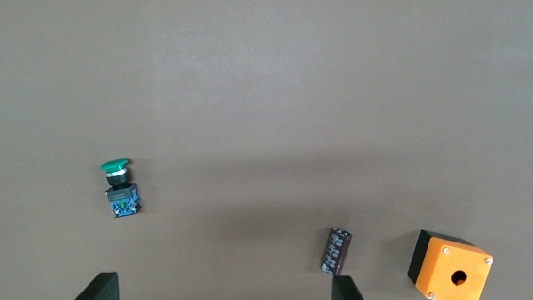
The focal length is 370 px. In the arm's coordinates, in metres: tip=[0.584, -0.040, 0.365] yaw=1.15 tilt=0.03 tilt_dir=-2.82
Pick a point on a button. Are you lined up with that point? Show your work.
Button: at (120, 189)
Spot straight below the gripper: (248, 168)
Error right in the image ≈ -0.177 m
Error up in the image ≈ -0.023 m
Image right, in the arm's axes = (cos(yaw), sin(yaw)) = (cos(1.15), sin(1.15)) = (0.408, 0.913)
Image up, in the arm's axes = (-sin(yaw), cos(yaw)) = (-0.913, 0.408)
Move = error right × image right + error up × image up = -0.177 × (0.408, 0.913) + (-0.023) × (-0.913, 0.408) = (-0.051, -0.171) m
Goal = tip + move = (0.584, -0.040) + (-0.051, -0.171) = (0.533, -0.211) m
Distance to move = √((-0.051)² + (-0.171)²) = 0.178 m
Lined up (within 0.02 m)? 0.178 ≥ 0.02, so no
